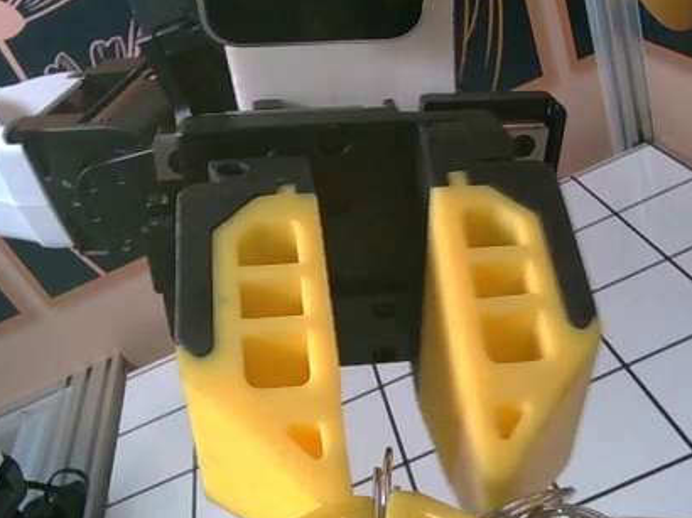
How much farther the surface at (x=120, y=54) is than the surface at (x=414, y=54) from the camera: 552 mm.
The surface at (x=655, y=417) lies at roughly 495 mm from the camera.
By my estimate, the surface at (x=21, y=14) is 674 mm from the camera.
